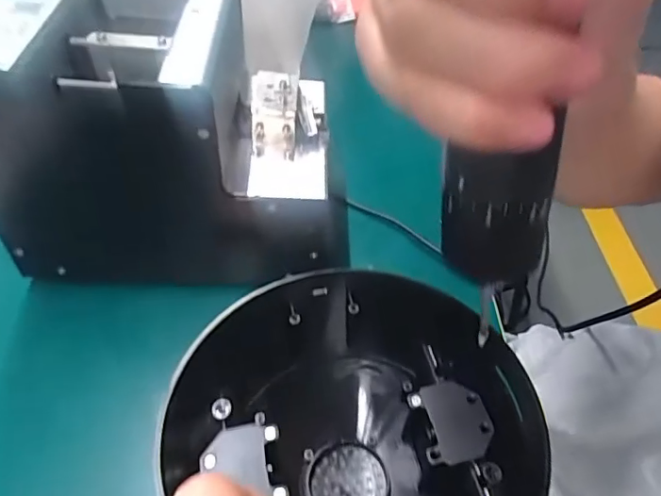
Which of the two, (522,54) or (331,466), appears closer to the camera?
(522,54)

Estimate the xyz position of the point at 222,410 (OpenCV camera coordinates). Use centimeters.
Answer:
(-4.2, 6.4, 21.0)

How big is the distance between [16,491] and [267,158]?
217mm

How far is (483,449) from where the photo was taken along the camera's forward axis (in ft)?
0.665

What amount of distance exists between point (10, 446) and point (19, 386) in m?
0.031

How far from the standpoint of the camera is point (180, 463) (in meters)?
0.208

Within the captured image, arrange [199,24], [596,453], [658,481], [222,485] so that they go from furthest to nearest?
[596,453] → [658,481] → [199,24] → [222,485]

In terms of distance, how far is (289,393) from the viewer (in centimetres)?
24.7

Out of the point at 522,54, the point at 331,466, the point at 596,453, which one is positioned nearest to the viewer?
the point at 522,54

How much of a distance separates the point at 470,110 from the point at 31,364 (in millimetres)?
286

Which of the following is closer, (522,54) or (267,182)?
(522,54)

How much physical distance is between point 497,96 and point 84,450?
0.926 feet

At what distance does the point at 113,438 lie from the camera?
0.987 ft

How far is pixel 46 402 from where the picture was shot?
301 mm

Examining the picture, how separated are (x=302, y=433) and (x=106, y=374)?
0.135 meters

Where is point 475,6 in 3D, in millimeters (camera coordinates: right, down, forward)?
(33, -55, 117)

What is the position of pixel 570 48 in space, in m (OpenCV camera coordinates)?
(0.056, -0.047, 0.119)

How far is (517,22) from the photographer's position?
0.382 feet

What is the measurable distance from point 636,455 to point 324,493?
0.738ft

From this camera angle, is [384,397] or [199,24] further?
[199,24]

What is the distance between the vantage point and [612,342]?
423 mm

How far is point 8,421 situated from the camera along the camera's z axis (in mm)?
291

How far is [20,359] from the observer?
0.306 metres
